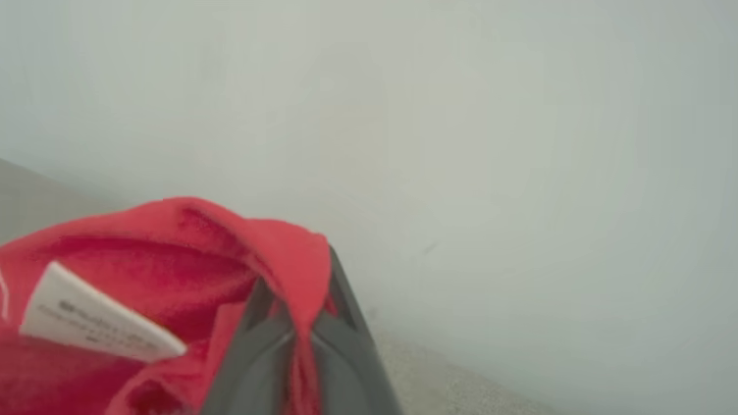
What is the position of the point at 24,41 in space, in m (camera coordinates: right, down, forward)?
(-0.428, -0.208, 0.565)

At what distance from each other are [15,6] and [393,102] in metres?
0.491

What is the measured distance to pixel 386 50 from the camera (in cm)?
42.2

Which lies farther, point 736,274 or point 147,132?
point 147,132

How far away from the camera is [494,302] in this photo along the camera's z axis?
0.460 metres

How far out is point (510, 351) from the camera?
470 millimetres

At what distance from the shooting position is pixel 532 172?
41.3cm

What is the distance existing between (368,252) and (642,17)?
29.2cm

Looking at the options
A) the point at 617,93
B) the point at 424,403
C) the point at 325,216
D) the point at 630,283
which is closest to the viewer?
the point at 424,403

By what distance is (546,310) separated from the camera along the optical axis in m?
0.445

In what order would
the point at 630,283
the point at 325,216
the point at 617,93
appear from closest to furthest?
the point at 617,93 → the point at 630,283 → the point at 325,216

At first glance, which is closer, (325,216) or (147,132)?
(325,216)

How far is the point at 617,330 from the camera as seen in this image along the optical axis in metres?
0.428

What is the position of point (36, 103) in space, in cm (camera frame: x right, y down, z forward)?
(-43.2, -13.7, 59.1)

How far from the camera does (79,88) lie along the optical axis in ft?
1.824

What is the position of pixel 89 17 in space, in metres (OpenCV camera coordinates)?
(-0.311, -0.213, 0.518)

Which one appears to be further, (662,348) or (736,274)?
(662,348)

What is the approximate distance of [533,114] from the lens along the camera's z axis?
399 mm

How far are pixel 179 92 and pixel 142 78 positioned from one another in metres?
0.051

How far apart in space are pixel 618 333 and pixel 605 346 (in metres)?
0.018

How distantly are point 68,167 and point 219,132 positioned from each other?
0.860 ft

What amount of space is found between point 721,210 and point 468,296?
0.207m

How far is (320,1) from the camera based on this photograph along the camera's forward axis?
1.409ft
